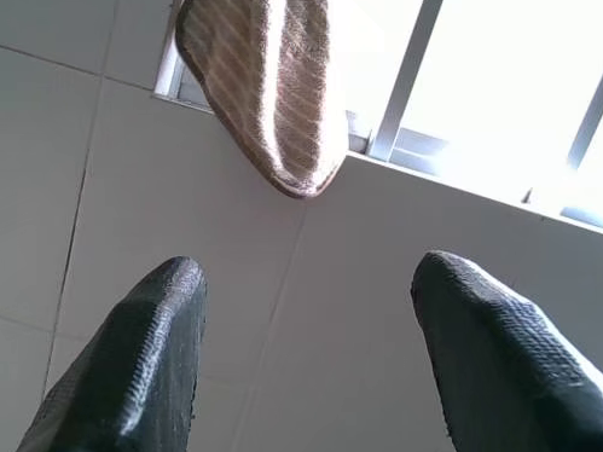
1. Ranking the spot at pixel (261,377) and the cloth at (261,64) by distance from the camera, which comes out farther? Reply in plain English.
Of the spot at pixel (261,377) and the cloth at (261,64), the more distant from the viewpoint is the spot at pixel (261,377).
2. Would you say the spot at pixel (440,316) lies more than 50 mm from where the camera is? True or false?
true
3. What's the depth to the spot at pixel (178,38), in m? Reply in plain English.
From the lens, the spot at pixel (178,38) is about 0.396 m away.
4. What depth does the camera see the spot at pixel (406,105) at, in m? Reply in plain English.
Relative to the camera, the spot at pixel (406,105) sits at a depth of 0.445 m.
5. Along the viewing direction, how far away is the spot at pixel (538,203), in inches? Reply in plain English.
The spot at pixel (538,203) appears at a camera distance of 18.8 in.
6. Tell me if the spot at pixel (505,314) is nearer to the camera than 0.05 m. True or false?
false
